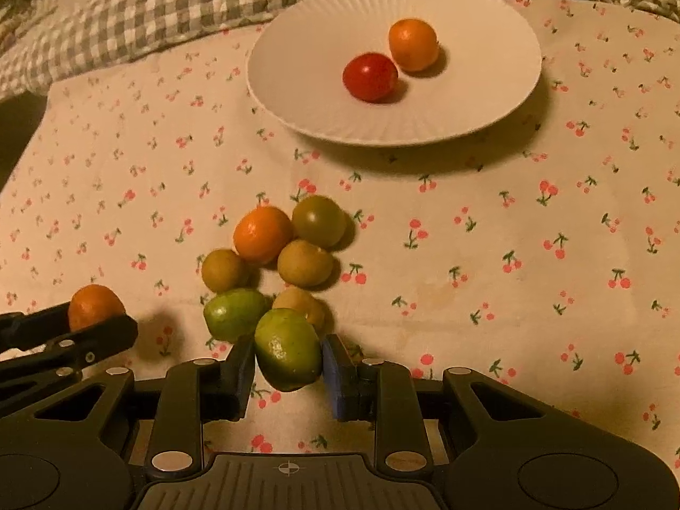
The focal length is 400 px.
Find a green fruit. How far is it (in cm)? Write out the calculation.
Position in the image: (288, 348)
Edge pixels: (278, 308), (296, 389)
Span in pixels = √((296 − 278)² + (389 − 308)²) = 83 px
True span ≈ 3.0 cm
Distance = focal length × true span ÷ span in pixels = 400 × 3.0 ÷ 83 = 14.5 cm
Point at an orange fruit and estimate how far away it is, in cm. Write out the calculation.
Position in the image: (264, 230)
Edge pixels: (242, 257), (282, 211)
Span in pixels = √((282 − 242)² + (257 − 211)²) = 61 px
True span ≈ 3.4 cm
Distance = focal length × true span ÷ span in pixels = 400 × 3.4 ÷ 61 = 22.3 cm
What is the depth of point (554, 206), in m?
0.20
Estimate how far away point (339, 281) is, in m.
0.22
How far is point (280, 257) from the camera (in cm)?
21.9
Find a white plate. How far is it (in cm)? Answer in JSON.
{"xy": [490, 71], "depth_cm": 23.5}
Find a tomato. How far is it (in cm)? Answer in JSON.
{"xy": [370, 76], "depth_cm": 24.9}
